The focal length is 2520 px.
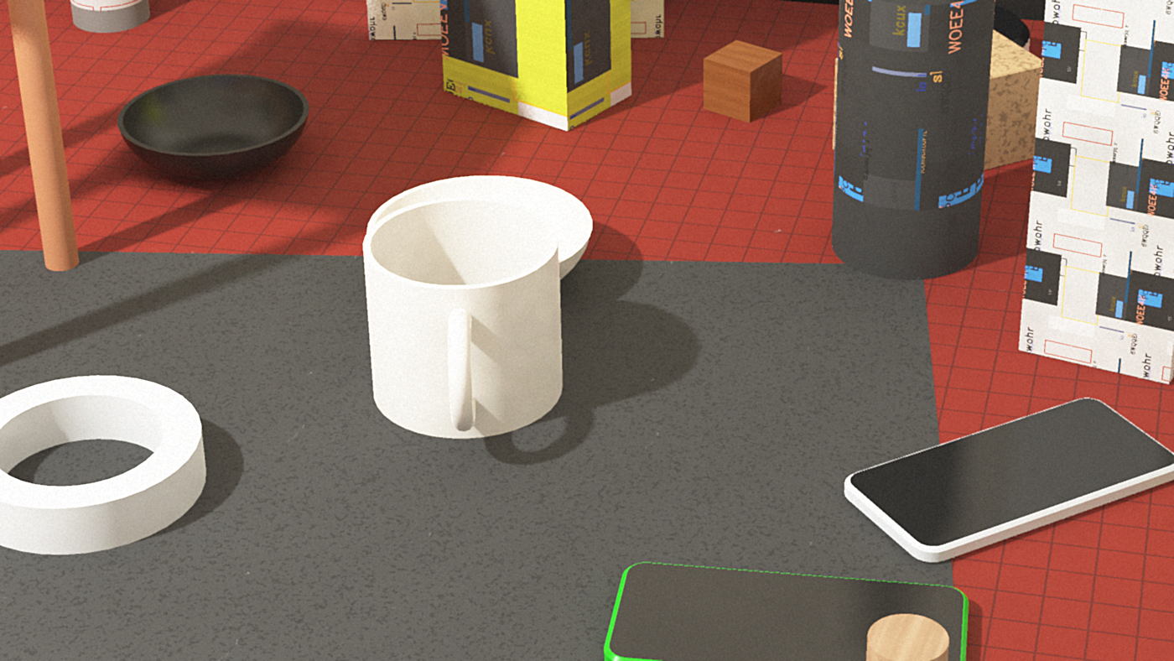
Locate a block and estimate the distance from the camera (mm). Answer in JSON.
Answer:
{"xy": [742, 80], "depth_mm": 1433}

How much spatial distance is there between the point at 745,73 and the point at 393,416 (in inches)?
14.44

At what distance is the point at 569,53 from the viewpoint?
1.415 meters

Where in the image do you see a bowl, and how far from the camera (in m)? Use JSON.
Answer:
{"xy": [214, 125], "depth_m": 1.438}

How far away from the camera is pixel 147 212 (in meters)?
1.360

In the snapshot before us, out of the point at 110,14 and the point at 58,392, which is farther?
the point at 110,14

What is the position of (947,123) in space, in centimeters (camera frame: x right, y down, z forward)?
(17.7, -10.2, 123.7)

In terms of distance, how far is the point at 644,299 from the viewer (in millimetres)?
1266

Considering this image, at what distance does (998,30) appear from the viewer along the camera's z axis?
57.59 inches

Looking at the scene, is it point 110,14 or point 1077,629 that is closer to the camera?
point 1077,629

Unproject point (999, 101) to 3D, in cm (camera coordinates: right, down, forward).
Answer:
(22.4, -12.4, 136.7)

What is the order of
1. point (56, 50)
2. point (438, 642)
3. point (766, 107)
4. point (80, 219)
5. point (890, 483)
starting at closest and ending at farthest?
point (438, 642)
point (890, 483)
point (80, 219)
point (766, 107)
point (56, 50)

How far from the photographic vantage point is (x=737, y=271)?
4.233 ft

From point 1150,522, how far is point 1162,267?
0.438ft

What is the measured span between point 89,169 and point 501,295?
37.7cm

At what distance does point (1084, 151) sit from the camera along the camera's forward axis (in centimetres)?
115.1

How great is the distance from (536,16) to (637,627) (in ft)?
1.633

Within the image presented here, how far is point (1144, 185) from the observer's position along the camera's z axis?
1.145m

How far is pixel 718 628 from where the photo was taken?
1.015 metres
